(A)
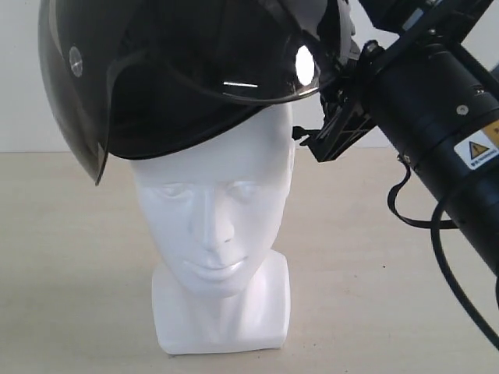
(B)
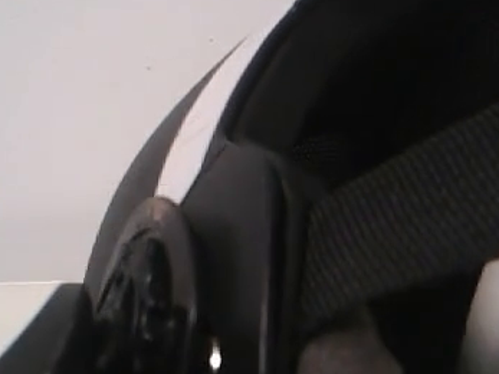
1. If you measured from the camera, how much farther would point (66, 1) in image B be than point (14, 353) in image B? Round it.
approx. 0.52 meters
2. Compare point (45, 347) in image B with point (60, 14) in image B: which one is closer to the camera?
point (45, 347) in image B
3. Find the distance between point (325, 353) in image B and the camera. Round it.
approx. 0.09 meters
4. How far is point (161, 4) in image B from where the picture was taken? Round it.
approx. 0.58 meters
